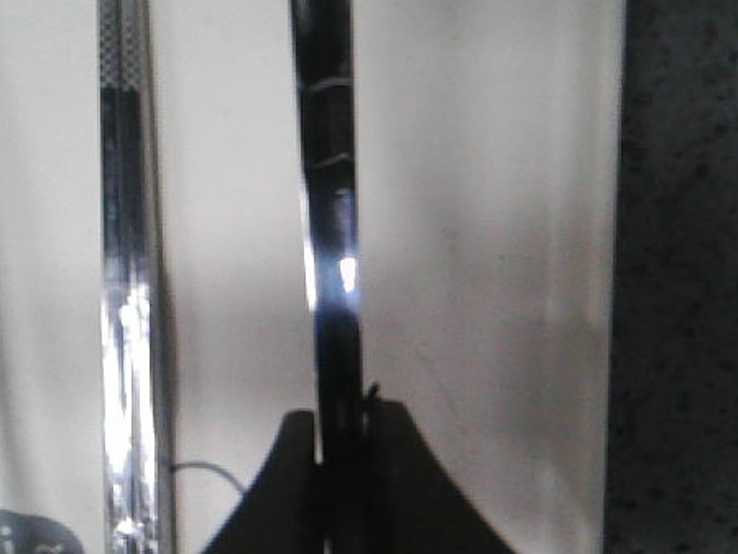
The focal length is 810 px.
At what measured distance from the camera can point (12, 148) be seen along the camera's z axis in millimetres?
152

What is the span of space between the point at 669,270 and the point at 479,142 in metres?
0.040

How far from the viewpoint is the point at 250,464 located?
0.156 meters

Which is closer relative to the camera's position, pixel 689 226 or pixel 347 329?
pixel 347 329

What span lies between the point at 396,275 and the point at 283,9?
52 millimetres

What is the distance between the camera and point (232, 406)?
0.509 ft

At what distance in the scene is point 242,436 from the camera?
156 millimetres

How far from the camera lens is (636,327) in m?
0.146

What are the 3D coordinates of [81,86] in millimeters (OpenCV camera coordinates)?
(-54, -36, 149)

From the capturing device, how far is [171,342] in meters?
0.155

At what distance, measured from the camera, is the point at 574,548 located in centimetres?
15.1

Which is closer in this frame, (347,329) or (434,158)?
(347,329)

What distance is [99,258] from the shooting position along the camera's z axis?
0.153m

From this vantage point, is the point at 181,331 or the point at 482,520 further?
the point at 181,331

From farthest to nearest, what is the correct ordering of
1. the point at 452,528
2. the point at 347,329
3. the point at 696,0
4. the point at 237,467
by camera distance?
the point at 237,467 > the point at 696,0 > the point at 347,329 > the point at 452,528

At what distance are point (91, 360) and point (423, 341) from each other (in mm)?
65

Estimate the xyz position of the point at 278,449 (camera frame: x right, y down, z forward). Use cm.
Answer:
(-1.1, 2.1, 10.1)

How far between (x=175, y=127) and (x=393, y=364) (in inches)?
2.35

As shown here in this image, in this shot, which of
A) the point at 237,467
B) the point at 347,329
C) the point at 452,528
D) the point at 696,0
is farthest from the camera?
the point at 237,467

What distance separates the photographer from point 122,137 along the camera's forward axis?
0.148 metres

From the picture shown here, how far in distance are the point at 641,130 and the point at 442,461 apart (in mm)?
68

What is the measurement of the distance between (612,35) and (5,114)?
0.111 m

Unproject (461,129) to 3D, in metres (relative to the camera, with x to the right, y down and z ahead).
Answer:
(0.016, -0.026, 0.142)
